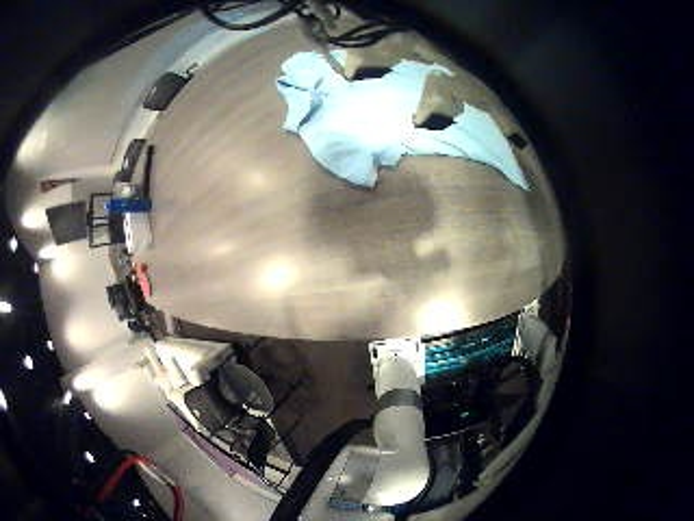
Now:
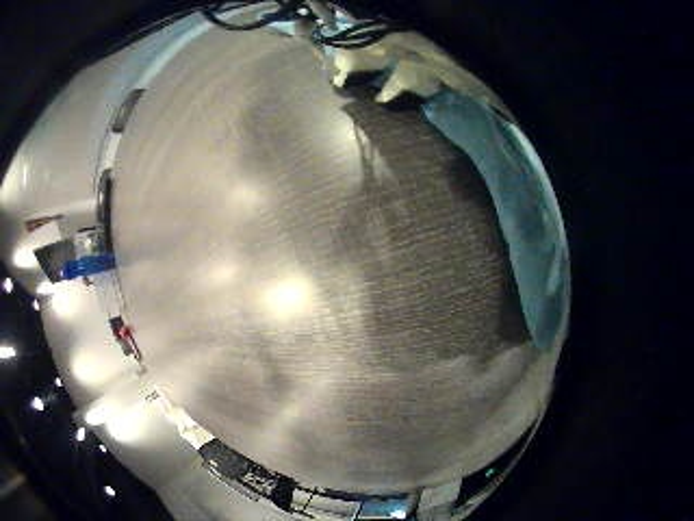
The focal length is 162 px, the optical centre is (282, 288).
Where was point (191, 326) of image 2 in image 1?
[235, 207]
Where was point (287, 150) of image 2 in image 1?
[281, 148]
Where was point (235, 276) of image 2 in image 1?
[262, 179]
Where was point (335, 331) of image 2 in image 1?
[288, 187]
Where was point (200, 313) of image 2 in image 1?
[243, 198]
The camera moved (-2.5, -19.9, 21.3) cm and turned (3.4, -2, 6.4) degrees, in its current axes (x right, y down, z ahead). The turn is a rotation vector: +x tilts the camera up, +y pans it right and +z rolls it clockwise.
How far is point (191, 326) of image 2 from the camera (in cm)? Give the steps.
Match in image 1: (235, 207)
Lens distortion: too large to triangulate
Depth: about 15.3 cm
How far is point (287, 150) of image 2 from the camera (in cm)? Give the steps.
Match in image 1: (281, 148)
Lens distortion: too large to triangulate
Depth: about 6.4 cm
